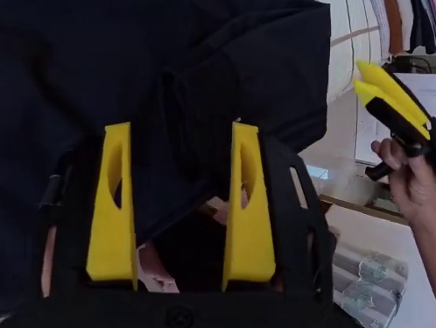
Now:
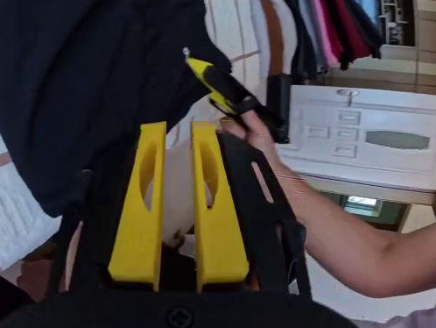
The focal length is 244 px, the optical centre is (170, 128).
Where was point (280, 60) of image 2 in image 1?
[400, 35]
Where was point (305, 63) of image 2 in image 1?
[423, 37]
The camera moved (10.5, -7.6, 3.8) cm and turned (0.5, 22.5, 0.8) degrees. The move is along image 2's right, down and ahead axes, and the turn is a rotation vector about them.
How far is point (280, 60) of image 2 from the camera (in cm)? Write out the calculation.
In image 1: (400, 35)
Lens distortion: too large to triangulate
Depth ≈ 74.8 cm
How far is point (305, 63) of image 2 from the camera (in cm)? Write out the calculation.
In image 1: (423, 37)
Lens distortion: too large to triangulate
Depth ≈ 70.2 cm
